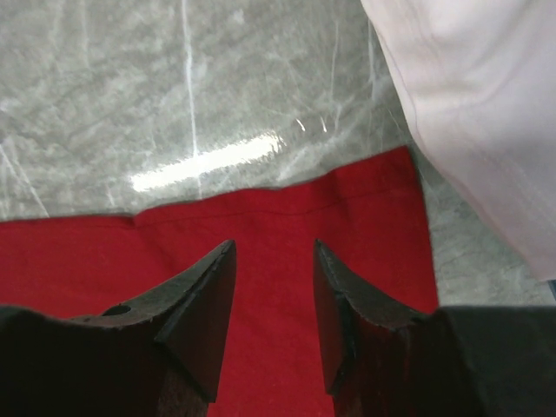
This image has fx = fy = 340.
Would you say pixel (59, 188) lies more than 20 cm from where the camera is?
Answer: yep
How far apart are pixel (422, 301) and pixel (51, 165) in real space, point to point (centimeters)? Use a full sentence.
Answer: Between pixel (422, 301) and pixel (51, 165), the distance is 29.2 cm.
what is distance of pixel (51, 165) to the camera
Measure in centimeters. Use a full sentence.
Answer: Looking through the camera, pixel (51, 165) is about 26.3 cm away.
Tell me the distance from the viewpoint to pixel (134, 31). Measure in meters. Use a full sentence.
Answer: The estimated depth of pixel (134, 31) from the camera is 0.225 m.
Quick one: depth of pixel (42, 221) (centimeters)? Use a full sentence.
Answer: From where the picture was taken, pixel (42, 221) is about 27.6 cm away.
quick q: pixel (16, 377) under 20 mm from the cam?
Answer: nope
